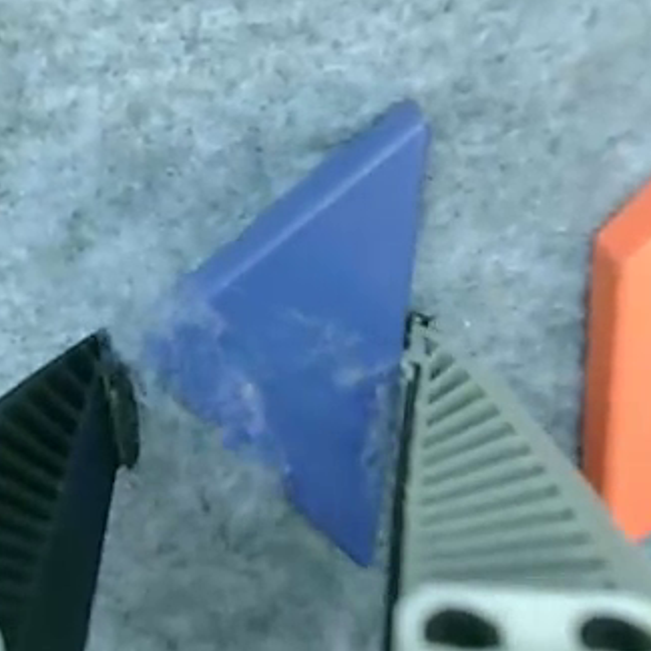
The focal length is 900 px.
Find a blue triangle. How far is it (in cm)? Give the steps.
Location: (280, 340)
Edge pixels: (172, 305), (401, 335)
Apparent size = sqrt((401 - 172)^2 + (335 - 305)^2) = 231 px
True size ≈ 2.9 cm
Distance = focal length * true size / apparent size = 900 * 2.9 / 231 = 11.3 cm
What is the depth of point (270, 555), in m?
0.137
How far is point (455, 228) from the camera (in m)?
0.114
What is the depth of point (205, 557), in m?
0.138
